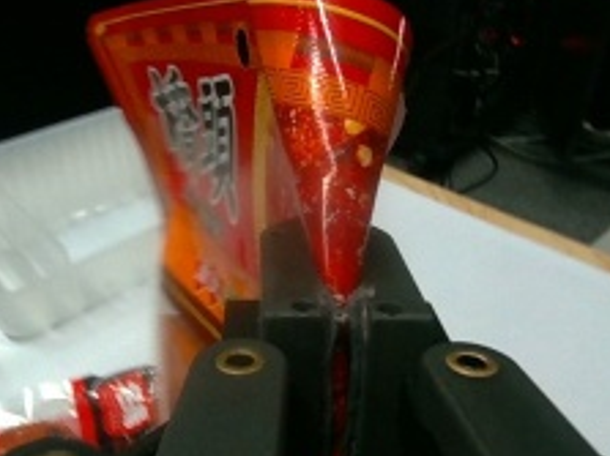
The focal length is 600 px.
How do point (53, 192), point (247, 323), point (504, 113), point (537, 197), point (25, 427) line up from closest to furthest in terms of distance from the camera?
point (247, 323) → point (25, 427) → point (53, 192) → point (537, 197) → point (504, 113)

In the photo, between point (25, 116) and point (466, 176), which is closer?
point (25, 116)

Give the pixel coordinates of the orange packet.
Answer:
[231,173]

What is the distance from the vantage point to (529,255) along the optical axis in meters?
0.52

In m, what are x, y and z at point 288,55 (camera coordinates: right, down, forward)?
(-0.003, -0.027, 0.096)

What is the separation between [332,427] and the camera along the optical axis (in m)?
0.08

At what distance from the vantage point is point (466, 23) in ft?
5.62

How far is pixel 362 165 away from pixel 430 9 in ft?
5.50

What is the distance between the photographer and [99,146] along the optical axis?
1.793ft

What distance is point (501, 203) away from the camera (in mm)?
1838

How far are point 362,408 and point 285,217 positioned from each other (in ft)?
0.12

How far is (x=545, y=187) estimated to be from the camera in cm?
192.2

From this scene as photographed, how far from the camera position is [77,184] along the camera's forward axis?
0.54 metres

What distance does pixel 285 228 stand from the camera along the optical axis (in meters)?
0.11

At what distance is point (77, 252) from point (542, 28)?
1968mm

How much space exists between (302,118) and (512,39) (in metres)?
2.16

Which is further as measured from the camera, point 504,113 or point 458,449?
point 504,113

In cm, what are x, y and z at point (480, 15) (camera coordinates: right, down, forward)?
(52.1, -64.0, 184.0)
